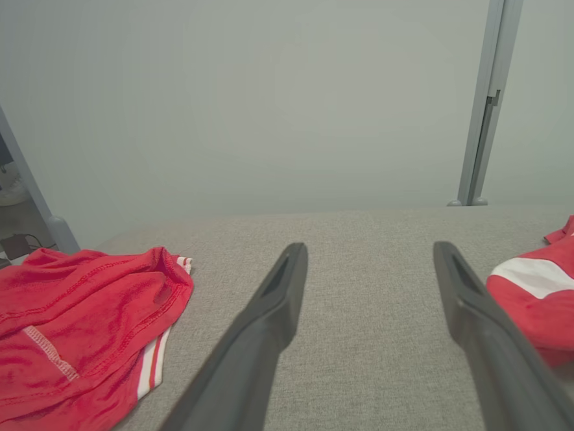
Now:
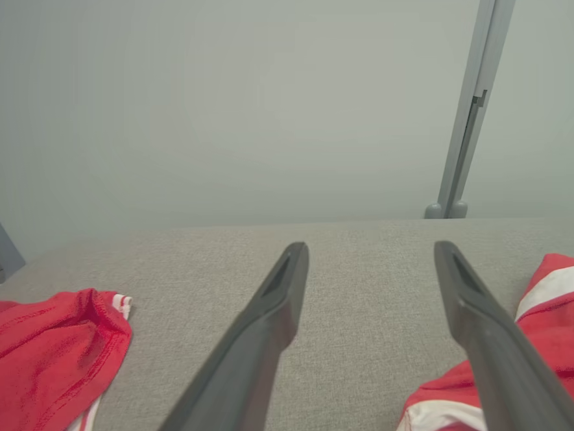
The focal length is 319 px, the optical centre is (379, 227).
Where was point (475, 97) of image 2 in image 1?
[489, 97]
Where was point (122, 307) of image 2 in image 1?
[184, 266]
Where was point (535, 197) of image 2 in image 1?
[555, 192]
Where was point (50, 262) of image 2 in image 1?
[121, 241]
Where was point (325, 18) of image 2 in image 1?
[349, 32]
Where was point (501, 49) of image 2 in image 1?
[512, 50]
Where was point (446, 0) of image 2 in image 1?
[457, 9]
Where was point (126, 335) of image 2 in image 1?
[189, 286]
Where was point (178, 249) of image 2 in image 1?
[226, 229]
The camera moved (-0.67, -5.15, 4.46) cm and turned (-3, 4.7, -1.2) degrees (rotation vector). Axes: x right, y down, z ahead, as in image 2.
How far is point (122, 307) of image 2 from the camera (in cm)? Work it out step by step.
Same point in image 1: (184, 266)
Lens distortion: too large to triangulate
Estimated depth ≈ 27.4 cm
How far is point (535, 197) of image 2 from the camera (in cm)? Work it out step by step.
Same point in image 1: (555, 192)
Lens distortion: small
Without the rotation = (555, 192) rotated by (3, -4.7, 1.2) degrees = (524, 180)
Shift in y = 180 - 197 = -17 px
Pixels from centre = 180 - 227 = -47 px
Depth = (focal length × move down - pixels from centre × move ahead) / shift = (319 × (-5.15) - (-47) × 4.46) / (-17) = (-1642.85 - (-209.62)) / (-17) = -1433.23 / (-17) = 84.3 cm
